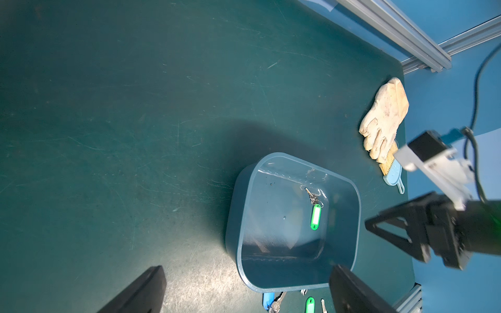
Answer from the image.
**Question:** Where's the green tag at <317, 209> relative to the claw, left or right?
**Answer:** right

**Question:** fingertips to the green tag at <317, 209>, forward component along the gripper's pointing direction only? In centimeters, please.
**Answer:** 21

